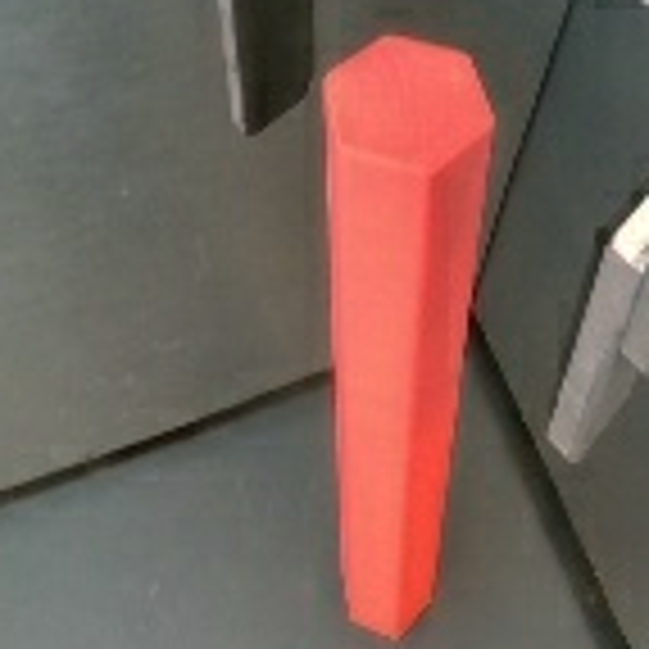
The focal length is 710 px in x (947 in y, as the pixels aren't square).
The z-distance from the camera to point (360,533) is 20 cm.
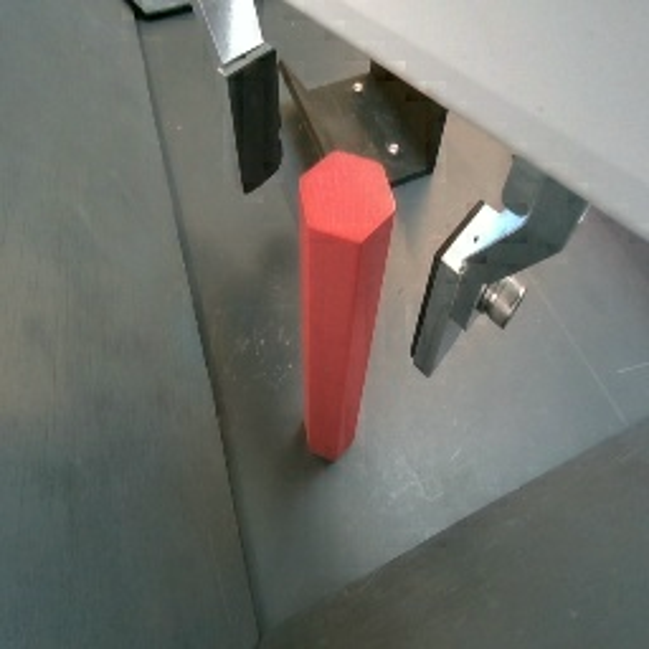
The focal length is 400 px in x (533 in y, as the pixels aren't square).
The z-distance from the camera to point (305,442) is 25 cm.
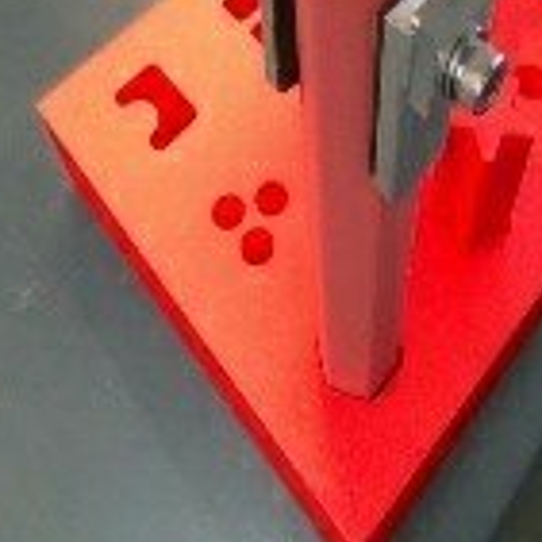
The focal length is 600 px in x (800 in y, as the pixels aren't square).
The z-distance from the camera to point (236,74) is 31 cm.
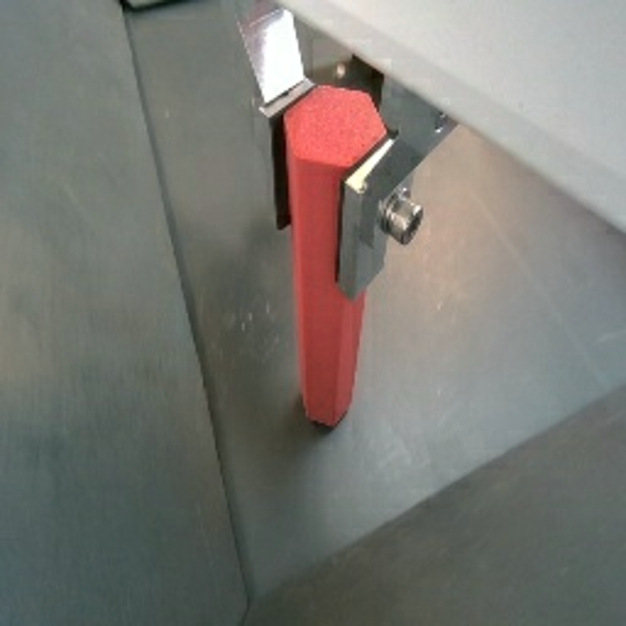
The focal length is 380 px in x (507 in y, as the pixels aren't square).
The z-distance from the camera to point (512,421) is 24 cm.
